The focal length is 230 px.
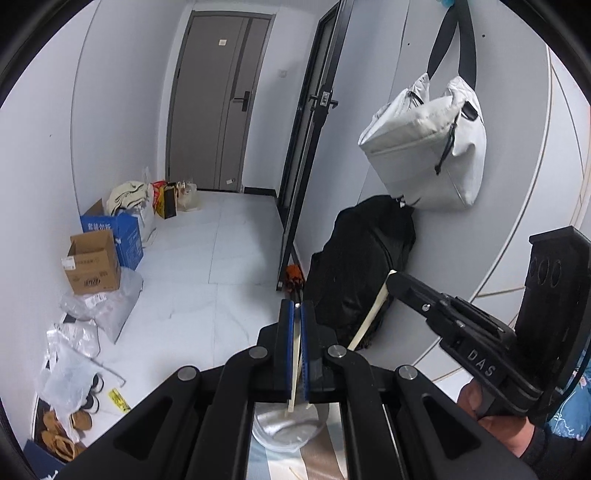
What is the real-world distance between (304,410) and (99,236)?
3.497 feet

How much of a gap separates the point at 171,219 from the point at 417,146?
180.0 centimetres

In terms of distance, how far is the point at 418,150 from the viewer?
274mm

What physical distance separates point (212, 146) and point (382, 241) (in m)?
2.149

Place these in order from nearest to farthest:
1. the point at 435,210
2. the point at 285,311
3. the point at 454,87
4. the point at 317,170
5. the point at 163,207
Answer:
the point at 285,311
the point at 454,87
the point at 435,210
the point at 317,170
the point at 163,207

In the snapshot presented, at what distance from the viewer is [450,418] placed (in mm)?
41

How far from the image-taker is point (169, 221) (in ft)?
5.256

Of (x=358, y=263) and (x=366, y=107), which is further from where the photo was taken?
(x=366, y=107)

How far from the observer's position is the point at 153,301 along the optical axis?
97.2 cm

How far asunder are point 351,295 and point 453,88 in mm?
469

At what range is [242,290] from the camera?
120.4cm

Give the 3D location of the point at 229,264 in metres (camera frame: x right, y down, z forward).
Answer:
(-0.401, 0.078, 1.357)

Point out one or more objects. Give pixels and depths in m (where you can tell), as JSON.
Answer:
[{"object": "white bag", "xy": [424, 148], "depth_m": 0.264}, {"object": "wooden chopstick", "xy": [294, 373]}, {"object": "checked cloth", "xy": [317, 458]}, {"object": "black backpack", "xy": [361, 266], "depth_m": 0.488}, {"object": "grey utensil holder", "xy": [284, 430], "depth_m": 0.251}]

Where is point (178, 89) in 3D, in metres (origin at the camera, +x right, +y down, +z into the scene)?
(-1.134, -1.583, 1.587)

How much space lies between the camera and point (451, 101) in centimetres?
21.6

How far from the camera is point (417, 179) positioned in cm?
33.1

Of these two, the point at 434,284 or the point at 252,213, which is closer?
the point at 434,284

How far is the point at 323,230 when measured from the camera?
1.100m
